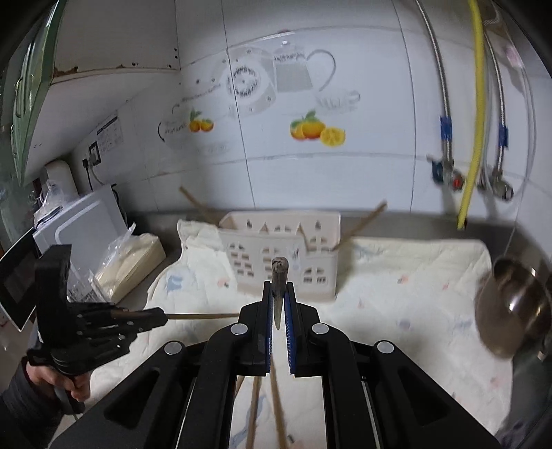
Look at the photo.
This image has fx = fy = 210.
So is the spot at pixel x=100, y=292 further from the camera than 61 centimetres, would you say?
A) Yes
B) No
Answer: B
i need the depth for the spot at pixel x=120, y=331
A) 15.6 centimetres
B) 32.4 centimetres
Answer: A
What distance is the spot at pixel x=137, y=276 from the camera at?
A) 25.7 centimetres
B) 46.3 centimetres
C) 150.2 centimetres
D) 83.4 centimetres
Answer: B
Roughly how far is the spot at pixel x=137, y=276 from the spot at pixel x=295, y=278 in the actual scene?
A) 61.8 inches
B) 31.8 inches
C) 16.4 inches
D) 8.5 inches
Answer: C
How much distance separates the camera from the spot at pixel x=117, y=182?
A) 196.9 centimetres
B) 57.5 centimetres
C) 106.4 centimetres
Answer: B
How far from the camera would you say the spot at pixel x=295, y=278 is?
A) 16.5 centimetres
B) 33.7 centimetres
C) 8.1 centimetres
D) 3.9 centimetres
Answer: B
